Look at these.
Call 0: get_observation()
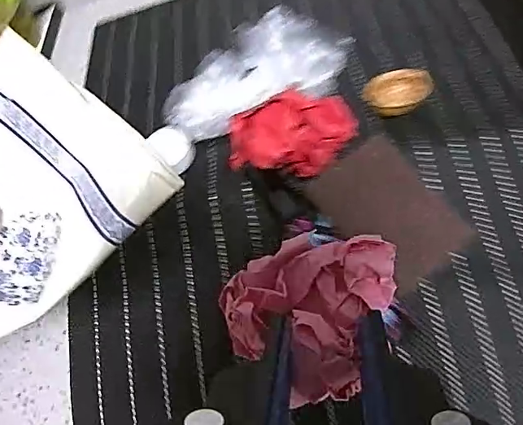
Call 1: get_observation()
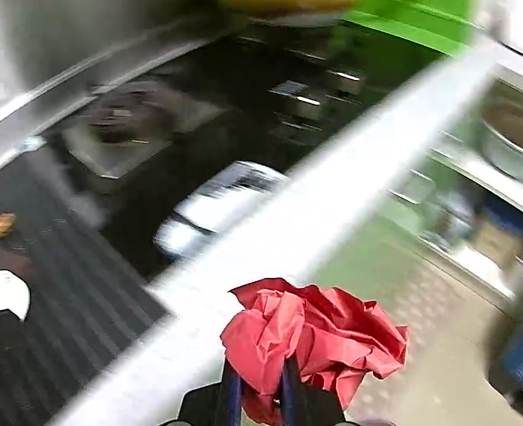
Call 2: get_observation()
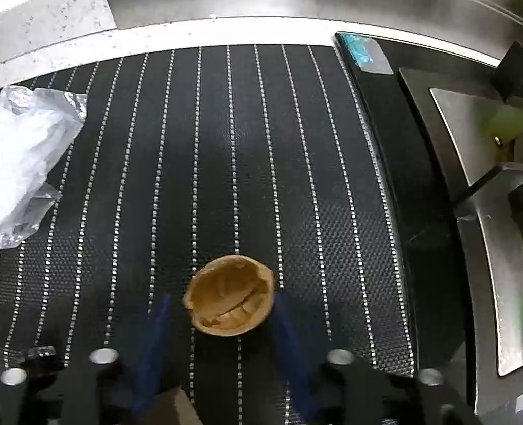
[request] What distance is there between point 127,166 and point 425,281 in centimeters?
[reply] I'd say 17.1 cm.
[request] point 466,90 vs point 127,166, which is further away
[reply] Point 466,90 is the farther one.
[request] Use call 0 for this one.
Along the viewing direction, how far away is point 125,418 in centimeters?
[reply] 24.4 cm, roughly.
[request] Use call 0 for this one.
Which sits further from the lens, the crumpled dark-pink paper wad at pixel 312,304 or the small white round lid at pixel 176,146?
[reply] Looks like the small white round lid.
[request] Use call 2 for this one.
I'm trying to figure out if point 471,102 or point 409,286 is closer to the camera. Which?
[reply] I'd say point 409,286.
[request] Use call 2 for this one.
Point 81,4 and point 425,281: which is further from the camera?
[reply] Point 81,4 lies farther out.
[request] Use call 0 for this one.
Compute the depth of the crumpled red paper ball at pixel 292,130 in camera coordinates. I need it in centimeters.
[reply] About 24.3 cm.
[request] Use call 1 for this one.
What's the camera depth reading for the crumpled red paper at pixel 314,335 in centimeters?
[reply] I'd say 12.8 cm.
